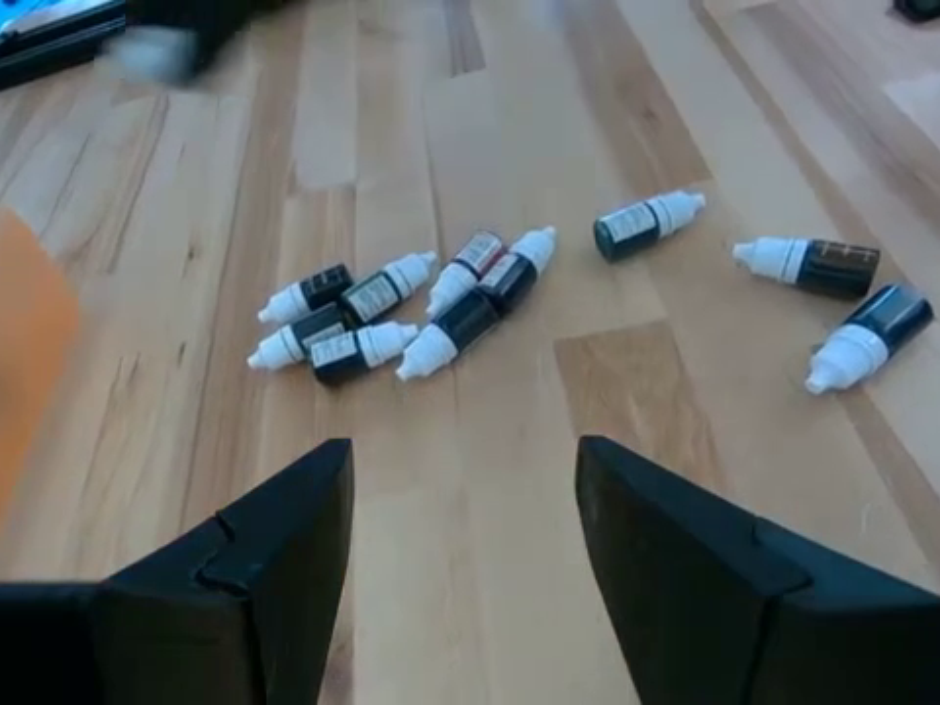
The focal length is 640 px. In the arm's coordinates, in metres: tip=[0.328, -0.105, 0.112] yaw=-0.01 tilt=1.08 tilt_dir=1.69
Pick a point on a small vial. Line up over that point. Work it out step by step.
Small vial: at (892, 316)
Spot straight below the gripper: (534, 665)
Gap right in the picture: about 0.135 m
Gap up in the picture: about 0.094 m
Picture right, in the arm's axes = (cos(yaw), sin(yaw)) = (cos(-0.01), sin(-0.01)) = (1.000, -0.010)
Picture up, in the arm's axes = (-sin(yaw), cos(yaw)) = (0.010, 1.000)
Move = gap right * picture right + gap up * picture up = 0.135 * (1.000, -0.010) + 0.094 * (0.010, 1.000) = (0.136, 0.093) m
Goal = tip + move = (0.328, -0.105) + (0.136, 0.093) = (0.464, -0.012) m
Distance to move = sqrt(0.136^2 + 0.093^2) = 0.165 m
Lined up to begin with (within 0.02 m)? 0.165 >= 0.02, so no
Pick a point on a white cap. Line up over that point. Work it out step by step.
White cap: at (431, 351)
Spot straight below the gripper: (534, 665)
Gap right in the picture: about -0.026 m
Gap up in the picture: about 0.118 m
Picture right, in the arm's axes = (cos(yaw), sin(yaw)) = (cos(-0.01), sin(-0.01)) = (1.000, -0.010)
Picture up, in the arm's axes = (-sin(yaw), cos(yaw)) = (0.010, 1.000)
Move = gap right * picture right + gap up * picture up = -0.026 * (1.000, -0.010) + 0.118 * (0.010, 1.000) = (-0.025, 0.118) m
Goal = tip + move = (0.328, -0.105) + (-0.025, 0.118) = (0.303, 0.013) m
Distance to move = sqrt((-0.025)^2 + 0.118^2) = 0.121 m
Lined up to begin with (within 0.02 m)? 0.121 >= 0.02, so no
